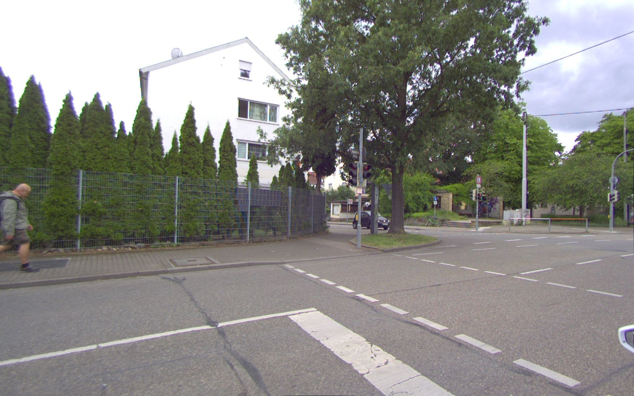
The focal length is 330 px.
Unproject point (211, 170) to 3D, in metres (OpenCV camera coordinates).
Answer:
(-3.67, -0.98, 11.07)

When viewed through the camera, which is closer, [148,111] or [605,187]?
[148,111]

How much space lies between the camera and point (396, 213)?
15603 mm

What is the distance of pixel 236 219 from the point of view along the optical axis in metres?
11.8

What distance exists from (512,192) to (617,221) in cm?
1144

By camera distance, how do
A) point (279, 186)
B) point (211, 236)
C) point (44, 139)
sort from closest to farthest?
point (44, 139) < point (211, 236) < point (279, 186)

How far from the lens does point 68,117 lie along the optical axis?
872 cm

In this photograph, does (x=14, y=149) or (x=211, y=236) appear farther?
(x=211, y=236)

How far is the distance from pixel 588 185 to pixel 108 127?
3370 cm

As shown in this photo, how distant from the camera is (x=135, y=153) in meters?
9.61

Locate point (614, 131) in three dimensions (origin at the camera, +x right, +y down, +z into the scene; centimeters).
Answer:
(3388, -760, 3737)

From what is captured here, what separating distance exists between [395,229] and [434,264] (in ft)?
23.3

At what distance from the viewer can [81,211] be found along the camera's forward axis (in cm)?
882

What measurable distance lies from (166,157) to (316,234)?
24.1 feet

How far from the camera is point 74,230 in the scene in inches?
342

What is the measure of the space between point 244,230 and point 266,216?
4.82 ft

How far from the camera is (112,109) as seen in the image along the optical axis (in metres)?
9.63

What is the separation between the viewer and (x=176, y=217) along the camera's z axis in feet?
33.6

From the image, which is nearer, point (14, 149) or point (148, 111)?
point (14, 149)

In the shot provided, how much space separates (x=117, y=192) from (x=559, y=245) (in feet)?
53.1

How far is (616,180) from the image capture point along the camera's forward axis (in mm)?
26529

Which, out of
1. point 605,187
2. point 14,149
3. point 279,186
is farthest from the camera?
point 605,187

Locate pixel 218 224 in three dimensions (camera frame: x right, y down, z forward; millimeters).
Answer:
(-3490, 809, 11262)
